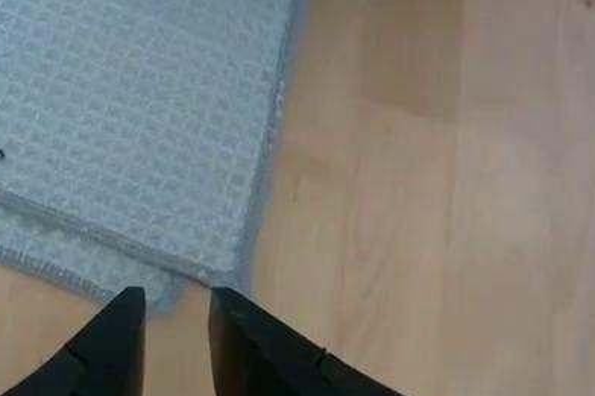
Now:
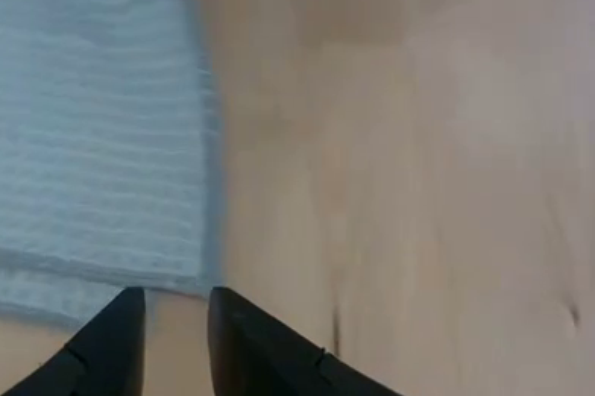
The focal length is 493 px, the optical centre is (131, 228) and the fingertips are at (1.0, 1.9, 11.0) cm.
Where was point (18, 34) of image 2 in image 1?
out of view
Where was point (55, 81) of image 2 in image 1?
[126, 52]
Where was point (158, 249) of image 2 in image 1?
[196, 239]
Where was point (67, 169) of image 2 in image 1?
[123, 141]
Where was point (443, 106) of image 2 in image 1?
[478, 182]
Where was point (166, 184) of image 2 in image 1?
[215, 178]
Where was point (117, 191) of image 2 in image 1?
[167, 174]
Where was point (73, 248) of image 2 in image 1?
[115, 219]
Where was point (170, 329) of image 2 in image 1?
[191, 319]
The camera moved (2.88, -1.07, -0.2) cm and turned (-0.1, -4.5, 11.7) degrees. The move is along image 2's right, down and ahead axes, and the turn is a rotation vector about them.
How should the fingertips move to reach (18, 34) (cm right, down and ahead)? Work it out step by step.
Match in image 1: out of view, so can't triangulate
Depth ≈ 20.2 cm
Right of the camera = (x − centre x) × depth ÷ focal length = (18 − 131) × 20.2 ÷ 493 = -4.6 cm
Down from the camera = (y − centre y) × depth ÷ focal length = (34 − 228) × 20.2 ÷ 493 = -7.9 cm
Offset = (right, down, depth) − fingertips = (-4.6, -7.9, 20.2) − (1.0, 1.9, 11.0) = (-5.6, -9.8, 9.2) cm
If I closed now, would that point be between the fingertips? no
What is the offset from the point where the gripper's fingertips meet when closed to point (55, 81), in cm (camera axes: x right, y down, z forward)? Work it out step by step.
Match in image 1: (126, 52)
Lens distortion: small
Without the rotation = (126, 52) rotated by (0.1, 4.5, -11.7) degrees = (129, 52)
Parallax in x = 129 − 55 = 74 px
Pixels from centre = 129 − 131 = -2 px
Depth = (focal length × move right − pixels from centre × move ahead) ÷ parallax = (493 × 2.88 − (-2) × (-0.2)) ÷ 74 = (1419.84 − 0.4) ÷ 74 = 1419.44 ÷ 74 = 19.2 cm
Right of the camera = (x − centre x) × depth ÷ focal length = (55 − 131) × 19.2 ÷ 493 = -3.0 cm
Down from the camera = (y − centre y) × depth ÷ focal length = (81 − 228) × 19.2 ÷ 493 = -5.7 cm
Offset = (right, down, depth) − fingertips = (-3.0, -5.7, 19.2) − (1.0, 1.9, 11.0) = (-4.0, -7.6, 8.2) cm
If I closed now, would that point be between the fingertips? no
